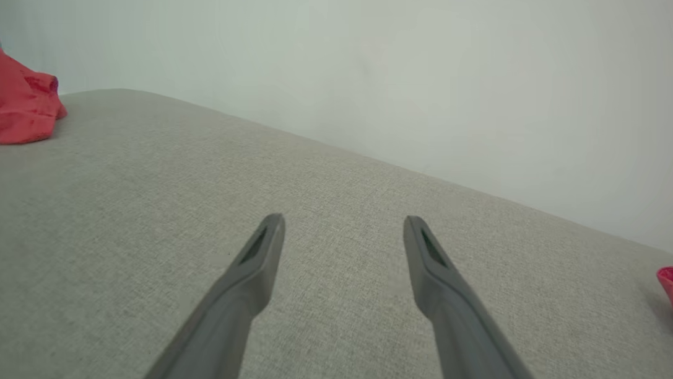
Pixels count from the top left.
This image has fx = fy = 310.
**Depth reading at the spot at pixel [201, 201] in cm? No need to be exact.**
25

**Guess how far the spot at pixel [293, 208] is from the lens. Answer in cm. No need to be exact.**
26

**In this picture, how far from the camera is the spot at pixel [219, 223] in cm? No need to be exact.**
23

